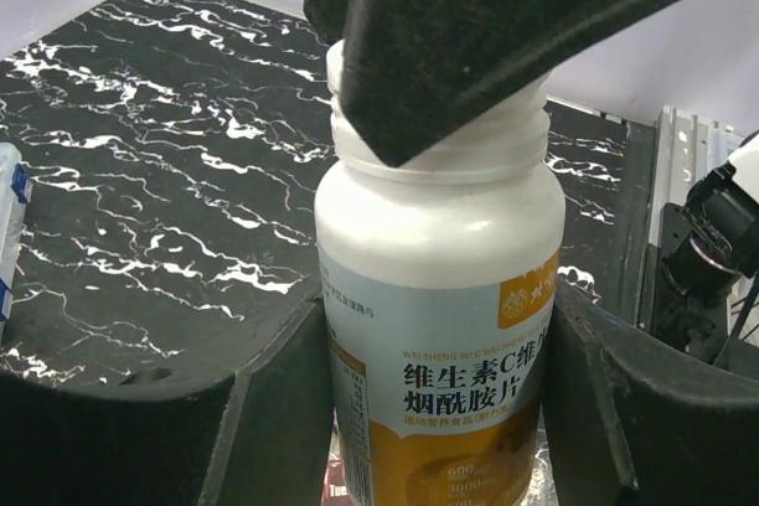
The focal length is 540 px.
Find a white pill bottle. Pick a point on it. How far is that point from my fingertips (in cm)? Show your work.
Where the fingertips would meet: at (438, 277), depth ≈ 14.9 cm
White pill bottle: at (439, 270), depth ≈ 8.7 cm
Ahead = object depth - fingertip depth = 8.7 - 14.9 = -6.2 cm
Right of the fingertips ≈ 0.1 cm
Down from the fingertips ≈ -0.8 cm
Total distance = √(ahead² + right² + down²) = √((-6.2)² + 0.1² + (-0.8)²) = 6.3 cm
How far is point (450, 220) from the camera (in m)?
0.086
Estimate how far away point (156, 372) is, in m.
0.077
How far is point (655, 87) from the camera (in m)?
0.716
